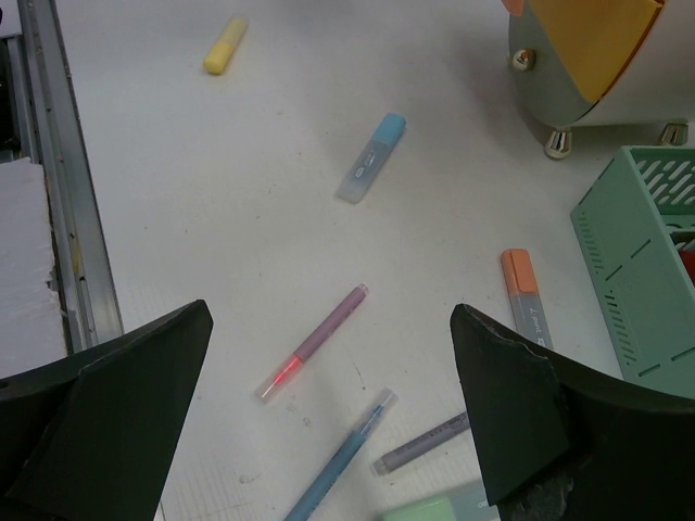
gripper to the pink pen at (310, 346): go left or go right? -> left
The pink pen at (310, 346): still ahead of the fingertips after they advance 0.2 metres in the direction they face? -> no
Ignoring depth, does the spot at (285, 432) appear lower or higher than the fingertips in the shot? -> lower
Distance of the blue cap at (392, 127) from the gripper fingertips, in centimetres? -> 33 centimetres
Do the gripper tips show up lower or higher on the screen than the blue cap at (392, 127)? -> lower
